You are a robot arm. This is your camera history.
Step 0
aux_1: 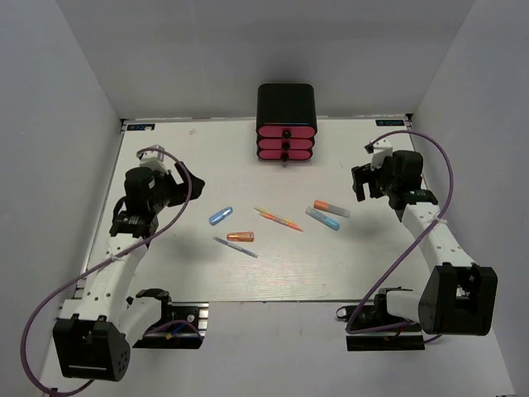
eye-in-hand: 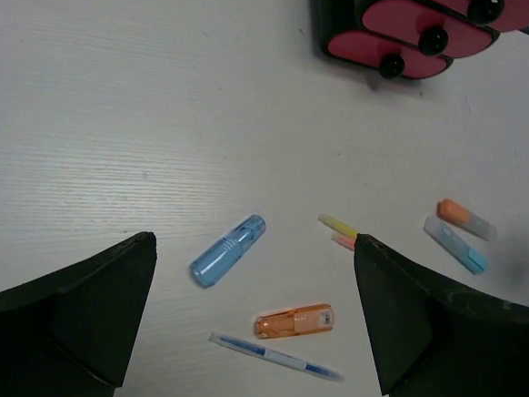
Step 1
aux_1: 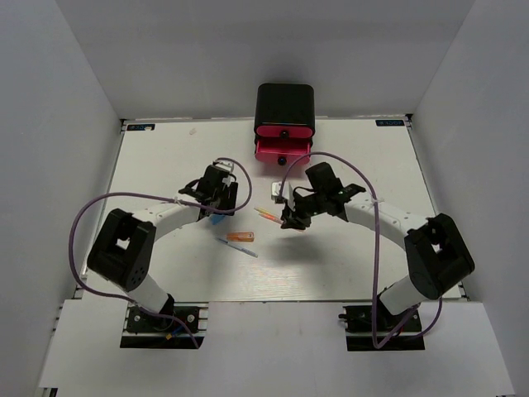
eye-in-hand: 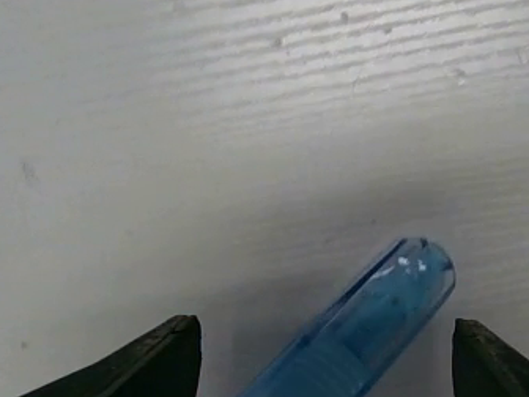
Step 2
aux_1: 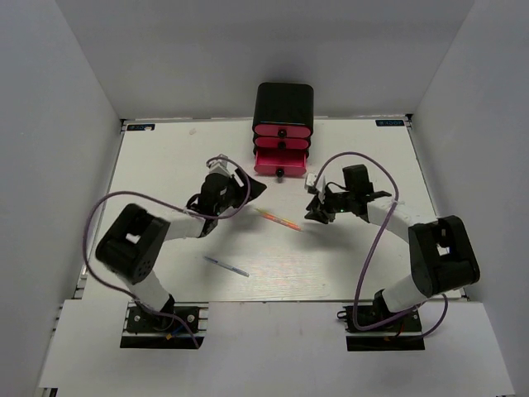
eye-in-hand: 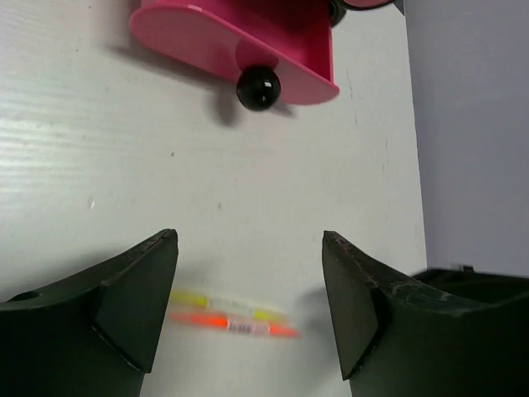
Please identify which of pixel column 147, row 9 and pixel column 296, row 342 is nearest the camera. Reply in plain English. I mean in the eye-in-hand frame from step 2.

Pixel column 147, row 9, I think.

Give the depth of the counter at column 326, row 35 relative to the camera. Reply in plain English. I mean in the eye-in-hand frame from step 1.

Looks like 16.8 centimeters.

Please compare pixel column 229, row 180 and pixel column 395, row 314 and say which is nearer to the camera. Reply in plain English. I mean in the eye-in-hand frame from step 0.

The closer one is pixel column 395, row 314.

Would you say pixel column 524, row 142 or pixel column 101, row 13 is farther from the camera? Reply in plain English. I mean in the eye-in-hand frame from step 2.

pixel column 524, row 142

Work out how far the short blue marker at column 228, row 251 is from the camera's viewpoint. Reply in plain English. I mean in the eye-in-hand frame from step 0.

Looks like 32.7 centimeters.

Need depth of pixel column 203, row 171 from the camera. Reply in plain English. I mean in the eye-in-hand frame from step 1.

It's 17.8 centimeters away.

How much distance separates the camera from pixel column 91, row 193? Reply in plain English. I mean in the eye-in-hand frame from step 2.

17.0 centimeters or so.

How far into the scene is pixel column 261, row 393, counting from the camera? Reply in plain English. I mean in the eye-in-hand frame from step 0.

32.8 centimeters, roughly.

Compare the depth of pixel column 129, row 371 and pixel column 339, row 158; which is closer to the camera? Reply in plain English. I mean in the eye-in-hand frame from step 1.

Pixel column 129, row 371, it seems.

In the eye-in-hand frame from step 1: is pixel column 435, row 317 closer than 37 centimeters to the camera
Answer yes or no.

yes

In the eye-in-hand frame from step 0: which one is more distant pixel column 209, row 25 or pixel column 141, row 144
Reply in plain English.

That's pixel column 209, row 25.

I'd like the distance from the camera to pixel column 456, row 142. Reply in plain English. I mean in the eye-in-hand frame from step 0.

Estimated at 53.1 centimeters.

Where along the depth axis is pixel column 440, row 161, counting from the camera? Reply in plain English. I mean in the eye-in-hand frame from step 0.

Its depth is about 50.6 centimeters.

